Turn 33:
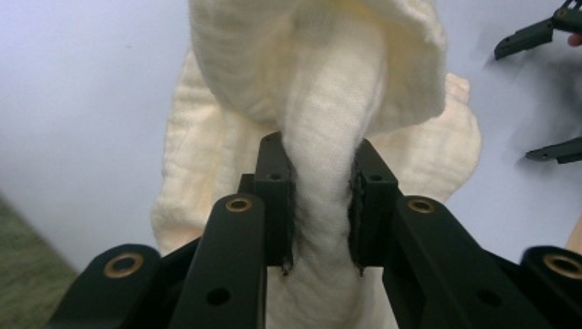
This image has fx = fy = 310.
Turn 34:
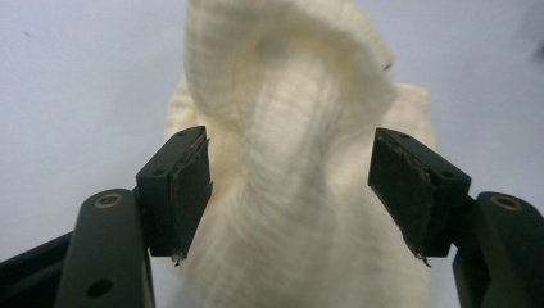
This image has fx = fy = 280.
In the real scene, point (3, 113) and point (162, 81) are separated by 8 cm, point to point.
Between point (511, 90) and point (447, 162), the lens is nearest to point (447, 162).
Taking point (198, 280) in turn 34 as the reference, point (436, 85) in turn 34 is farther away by 5 cm.
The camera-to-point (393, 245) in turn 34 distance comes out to 13 cm.
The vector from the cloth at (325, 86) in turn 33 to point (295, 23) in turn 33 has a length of 2 cm.
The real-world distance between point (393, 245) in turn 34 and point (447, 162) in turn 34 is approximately 7 cm.
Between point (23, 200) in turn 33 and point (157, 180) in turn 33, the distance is 9 cm.
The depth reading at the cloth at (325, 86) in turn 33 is 10 cm.
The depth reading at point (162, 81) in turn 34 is 16 cm.
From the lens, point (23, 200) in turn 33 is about 21 cm away.
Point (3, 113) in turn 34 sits 15 cm from the camera.
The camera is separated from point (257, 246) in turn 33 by 6 cm.
